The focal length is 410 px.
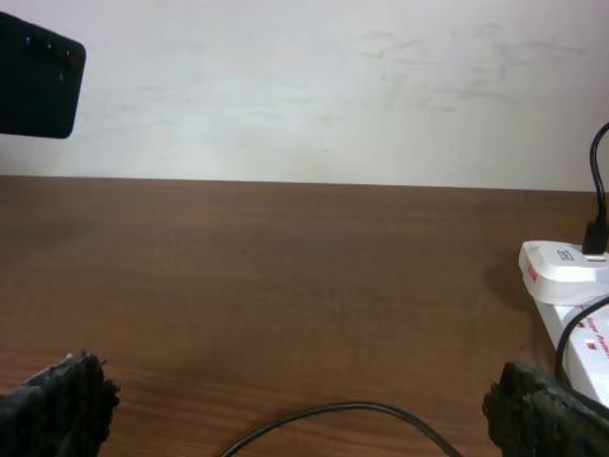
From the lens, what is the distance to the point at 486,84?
1.747ft

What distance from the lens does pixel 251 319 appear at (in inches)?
14.62

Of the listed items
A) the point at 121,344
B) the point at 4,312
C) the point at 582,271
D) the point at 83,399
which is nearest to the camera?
the point at 83,399

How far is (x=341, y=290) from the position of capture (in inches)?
15.88

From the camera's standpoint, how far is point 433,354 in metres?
0.33

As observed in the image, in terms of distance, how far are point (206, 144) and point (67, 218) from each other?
22.5 cm

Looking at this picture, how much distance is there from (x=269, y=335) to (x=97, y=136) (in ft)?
1.67

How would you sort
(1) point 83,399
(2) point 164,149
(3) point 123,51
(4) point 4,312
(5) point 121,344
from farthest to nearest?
(2) point 164,149
(3) point 123,51
(4) point 4,312
(5) point 121,344
(1) point 83,399

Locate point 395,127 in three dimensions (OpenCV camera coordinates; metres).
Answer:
(0.128, -0.142, 0.581)

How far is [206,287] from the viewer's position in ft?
1.37

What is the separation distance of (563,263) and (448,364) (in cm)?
12.3

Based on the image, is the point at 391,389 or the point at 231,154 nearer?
the point at 391,389

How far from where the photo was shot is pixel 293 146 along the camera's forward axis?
0.62 meters

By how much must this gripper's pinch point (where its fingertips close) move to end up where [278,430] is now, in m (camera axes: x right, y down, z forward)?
(-0.017, 0.100, 0.179)

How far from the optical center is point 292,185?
2.076 feet

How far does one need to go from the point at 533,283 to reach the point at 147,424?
317 mm

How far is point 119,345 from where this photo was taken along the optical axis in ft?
1.15

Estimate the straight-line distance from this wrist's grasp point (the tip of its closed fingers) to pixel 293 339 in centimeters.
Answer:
25.8

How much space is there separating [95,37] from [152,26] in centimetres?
9.5

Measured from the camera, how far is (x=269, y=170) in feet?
2.12

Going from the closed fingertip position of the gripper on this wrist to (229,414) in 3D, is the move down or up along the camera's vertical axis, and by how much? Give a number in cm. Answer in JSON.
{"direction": "down", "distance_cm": 9.5}

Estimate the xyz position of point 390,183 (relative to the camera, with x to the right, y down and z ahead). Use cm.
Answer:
(12.9, -6.8, 62.1)

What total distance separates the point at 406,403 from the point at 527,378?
22.7cm

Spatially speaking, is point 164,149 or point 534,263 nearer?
point 534,263

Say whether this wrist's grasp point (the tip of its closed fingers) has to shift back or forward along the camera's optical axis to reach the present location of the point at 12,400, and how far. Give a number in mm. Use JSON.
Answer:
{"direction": "back", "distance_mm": 26}

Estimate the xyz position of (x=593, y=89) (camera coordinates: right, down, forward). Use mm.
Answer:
(363, -175, 513)

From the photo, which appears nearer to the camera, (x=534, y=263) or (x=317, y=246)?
(x=534, y=263)
